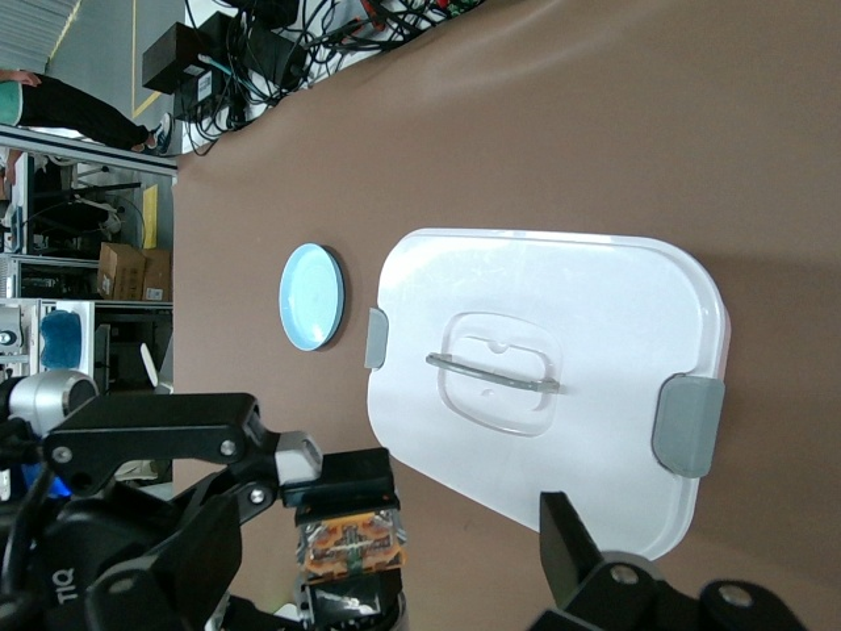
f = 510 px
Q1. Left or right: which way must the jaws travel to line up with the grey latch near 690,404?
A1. Right.

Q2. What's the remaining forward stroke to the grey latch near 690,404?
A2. Roughly 159 mm.

